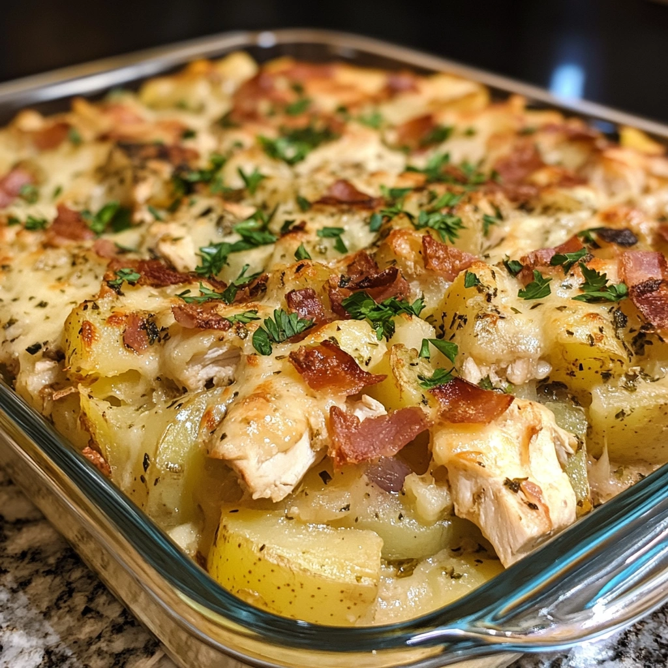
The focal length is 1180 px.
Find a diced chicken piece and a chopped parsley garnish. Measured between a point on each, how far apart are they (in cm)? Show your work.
Diced chicken piece: at (509, 476), depth: about 28.5 cm
Chopped parsley garnish: at (380, 311), depth: about 32.5 cm
Gap across the image: about 5.1 cm
Depth gap = 32.5 - 28.5 = 4.0 cm
Total distance = sqrt(gap across the image^2 + depth gap^2) = sqrt(5.1^2 + 4.0^2) = 6.5 cm
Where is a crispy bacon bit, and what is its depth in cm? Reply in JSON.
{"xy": [372, 434], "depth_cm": 29.1}
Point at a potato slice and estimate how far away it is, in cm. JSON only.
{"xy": [297, 565], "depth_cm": 27.9}
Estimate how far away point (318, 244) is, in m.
0.37
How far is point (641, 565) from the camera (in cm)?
27.3
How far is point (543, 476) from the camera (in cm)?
29.1
